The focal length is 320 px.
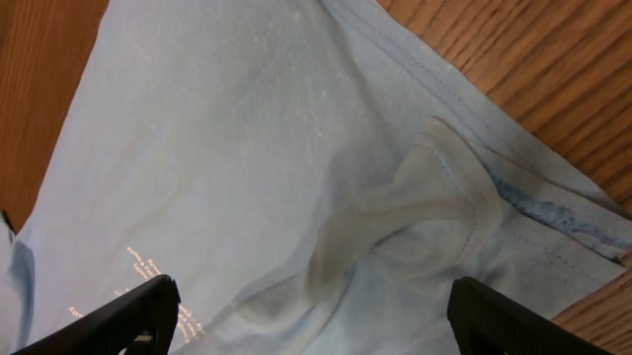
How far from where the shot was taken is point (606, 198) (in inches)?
5.06

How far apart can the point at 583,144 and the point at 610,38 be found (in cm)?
4.1

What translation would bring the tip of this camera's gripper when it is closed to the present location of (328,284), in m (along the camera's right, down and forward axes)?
(0.009, 0.030, 0.096)

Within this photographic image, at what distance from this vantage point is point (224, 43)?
0.203 m

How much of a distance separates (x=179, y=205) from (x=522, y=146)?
22.0cm

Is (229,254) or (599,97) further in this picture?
(229,254)

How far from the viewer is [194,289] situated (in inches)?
9.60

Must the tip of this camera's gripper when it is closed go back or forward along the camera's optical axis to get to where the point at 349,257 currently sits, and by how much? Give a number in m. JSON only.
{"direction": "forward", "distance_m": 0.088}

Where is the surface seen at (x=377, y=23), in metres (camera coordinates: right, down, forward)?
(0.032, -0.077, 0.159)

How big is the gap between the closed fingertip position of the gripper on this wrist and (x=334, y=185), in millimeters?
92

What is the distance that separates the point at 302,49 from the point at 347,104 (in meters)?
0.041

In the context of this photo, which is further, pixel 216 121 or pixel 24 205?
pixel 24 205

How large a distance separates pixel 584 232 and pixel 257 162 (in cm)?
16.8

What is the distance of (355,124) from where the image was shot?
17.1cm

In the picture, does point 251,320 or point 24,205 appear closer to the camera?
point 251,320

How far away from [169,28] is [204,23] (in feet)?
0.109

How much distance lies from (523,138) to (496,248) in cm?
5.2

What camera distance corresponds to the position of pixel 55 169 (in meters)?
0.310

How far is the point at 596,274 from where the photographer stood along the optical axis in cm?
13.3

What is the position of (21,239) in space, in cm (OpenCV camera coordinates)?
(-33.0, 7.1, 35.8)

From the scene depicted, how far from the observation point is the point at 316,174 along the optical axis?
0.185 m

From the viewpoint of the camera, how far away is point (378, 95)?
16.4cm

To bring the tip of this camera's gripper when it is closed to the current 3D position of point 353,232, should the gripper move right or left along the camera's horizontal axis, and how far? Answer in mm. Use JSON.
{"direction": "right", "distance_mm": 22}

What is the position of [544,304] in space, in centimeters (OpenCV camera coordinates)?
(10.4, 5.8, 14.2)

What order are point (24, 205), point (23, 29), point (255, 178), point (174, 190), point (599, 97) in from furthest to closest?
1. point (24, 205)
2. point (23, 29)
3. point (174, 190)
4. point (255, 178)
5. point (599, 97)

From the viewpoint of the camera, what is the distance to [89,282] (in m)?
0.310

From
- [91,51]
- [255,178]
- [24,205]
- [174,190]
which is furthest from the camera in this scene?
[24,205]
